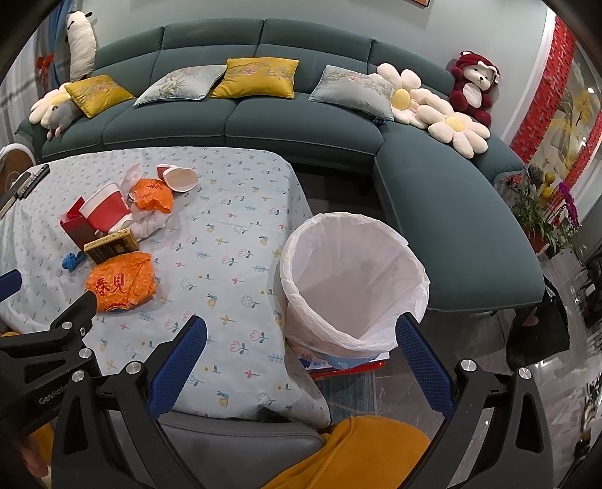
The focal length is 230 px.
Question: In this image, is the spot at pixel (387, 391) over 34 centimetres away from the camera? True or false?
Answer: true

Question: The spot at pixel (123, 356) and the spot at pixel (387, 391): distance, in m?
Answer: ~0.758 metres

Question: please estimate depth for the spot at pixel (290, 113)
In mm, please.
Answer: ~884 millimetres

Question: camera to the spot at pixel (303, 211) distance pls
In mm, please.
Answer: ~645 millimetres

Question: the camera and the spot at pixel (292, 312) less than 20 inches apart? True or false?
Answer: true

